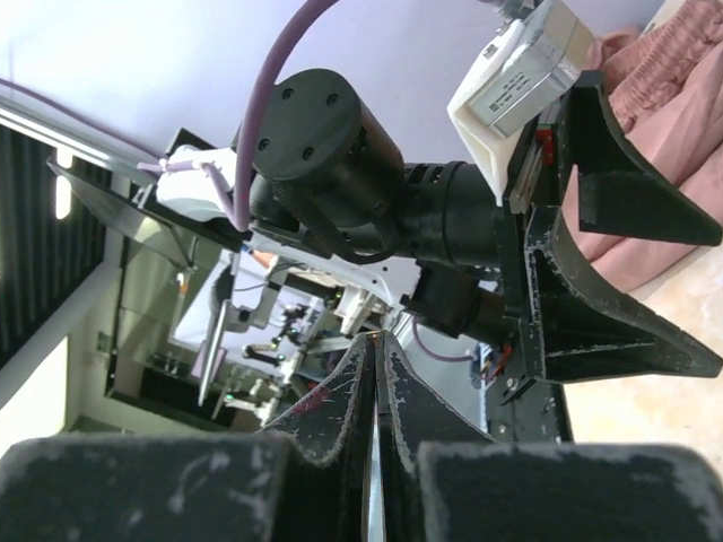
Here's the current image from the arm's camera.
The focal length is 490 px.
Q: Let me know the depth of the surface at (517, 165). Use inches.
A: 8.4 in
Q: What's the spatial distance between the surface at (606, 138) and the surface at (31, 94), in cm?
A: 93.5 cm
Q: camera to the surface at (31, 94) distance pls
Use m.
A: 0.849 m
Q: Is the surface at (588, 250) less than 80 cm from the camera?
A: yes
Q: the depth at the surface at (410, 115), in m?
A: 0.764 m
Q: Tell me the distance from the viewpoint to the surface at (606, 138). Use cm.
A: 25.5 cm
